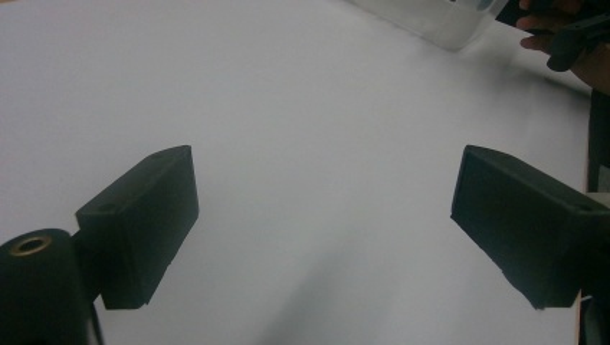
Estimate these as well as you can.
Input: which one is more distant the spot at column 133, row 39 or the point at column 433, row 19
Output: The point at column 433, row 19
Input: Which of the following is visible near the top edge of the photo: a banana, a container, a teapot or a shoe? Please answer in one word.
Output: Container
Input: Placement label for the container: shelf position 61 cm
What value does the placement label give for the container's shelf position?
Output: The label gives a shelf position of 61 cm.
Input: The spot at column 361, row 176 and the spot at column 561, row 121: which is further from the camera?
Output: The spot at column 561, row 121
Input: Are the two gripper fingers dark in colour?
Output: Yes, both are dark.
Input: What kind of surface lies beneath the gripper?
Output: A plain white surface
Input: So how far away from us is the spot at column 540, row 219 in this picture?
Output: 6.9 cm
